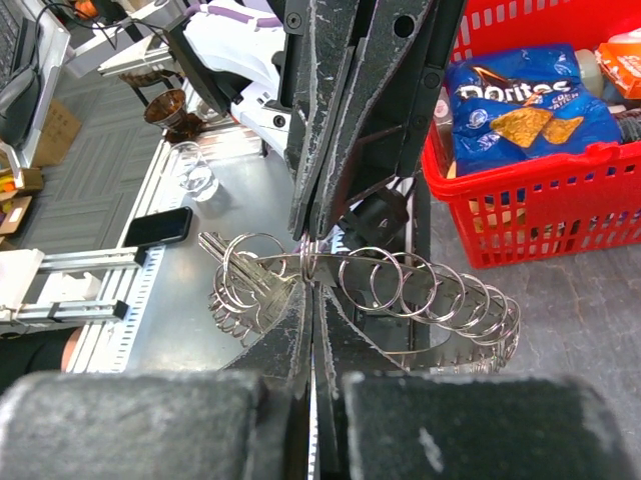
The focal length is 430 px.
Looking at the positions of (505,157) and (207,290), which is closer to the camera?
(505,157)

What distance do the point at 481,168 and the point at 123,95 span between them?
2.96 m

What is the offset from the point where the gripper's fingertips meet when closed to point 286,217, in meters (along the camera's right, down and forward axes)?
(-0.056, -0.058, 0.618)

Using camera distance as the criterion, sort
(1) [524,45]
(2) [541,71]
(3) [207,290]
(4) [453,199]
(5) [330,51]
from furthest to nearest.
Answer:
(3) [207,290]
(1) [524,45]
(2) [541,71]
(4) [453,199]
(5) [330,51]

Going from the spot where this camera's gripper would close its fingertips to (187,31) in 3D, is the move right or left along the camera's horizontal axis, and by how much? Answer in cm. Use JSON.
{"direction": "left", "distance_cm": 13.5}

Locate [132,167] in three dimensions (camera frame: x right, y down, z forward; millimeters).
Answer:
(-1047, -405, 2399)

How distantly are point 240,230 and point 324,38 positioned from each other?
2.150ft

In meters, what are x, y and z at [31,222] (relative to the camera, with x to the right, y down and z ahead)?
(-1.653, -0.100, 2.445)

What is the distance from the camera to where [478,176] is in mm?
394

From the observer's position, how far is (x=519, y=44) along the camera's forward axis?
591 millimetres

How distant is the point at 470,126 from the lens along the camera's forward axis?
0.52m

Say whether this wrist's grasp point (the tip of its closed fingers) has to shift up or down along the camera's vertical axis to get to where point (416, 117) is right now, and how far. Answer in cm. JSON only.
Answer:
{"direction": "up", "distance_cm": 7.1}

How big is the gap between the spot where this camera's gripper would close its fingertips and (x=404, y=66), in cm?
9.7

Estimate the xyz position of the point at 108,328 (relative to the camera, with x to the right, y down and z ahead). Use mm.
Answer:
(-379, 159, 767)

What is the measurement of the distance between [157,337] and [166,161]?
1.397 feet

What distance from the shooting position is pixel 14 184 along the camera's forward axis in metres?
2.46

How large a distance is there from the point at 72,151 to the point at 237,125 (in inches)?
88.83

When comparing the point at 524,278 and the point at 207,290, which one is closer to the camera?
the point at 524,278

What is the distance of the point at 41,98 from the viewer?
508mm

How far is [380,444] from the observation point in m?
0.03

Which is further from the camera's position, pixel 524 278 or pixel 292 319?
pixel 524 278

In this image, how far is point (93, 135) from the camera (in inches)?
107.56

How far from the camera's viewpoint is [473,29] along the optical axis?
0.58 metres

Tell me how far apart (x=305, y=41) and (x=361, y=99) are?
49 mm

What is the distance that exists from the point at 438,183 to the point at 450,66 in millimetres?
289

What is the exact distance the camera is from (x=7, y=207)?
247.7 cm

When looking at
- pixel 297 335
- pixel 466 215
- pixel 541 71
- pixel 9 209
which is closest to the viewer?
pixel 297 335
